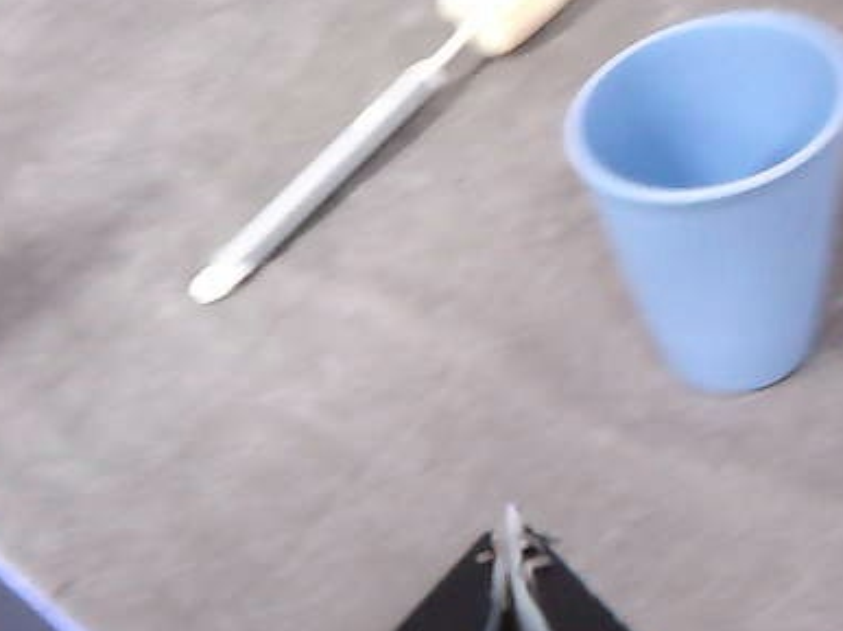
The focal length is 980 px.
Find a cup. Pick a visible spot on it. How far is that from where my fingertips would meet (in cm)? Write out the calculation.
Where the fingertips would meet: at (510, 558), depth ≈ 13.4 cm
Cup: at (708, 132), depth ≈ 33.8 cm
Ahead = object depth - fingertip depth = 33.8 - 13.4 = 20.4 cm
Right of the fingertips ≈ 6.8 cm
Down from the fingertips ≈ -10.7 cm
Total distance = √(ahead² + right² + down²) = √(20.4² + 6.8² + (-10.7)²) = 24.0 cm
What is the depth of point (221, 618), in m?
0.352
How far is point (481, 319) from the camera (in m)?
0.411
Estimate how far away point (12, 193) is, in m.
0.570
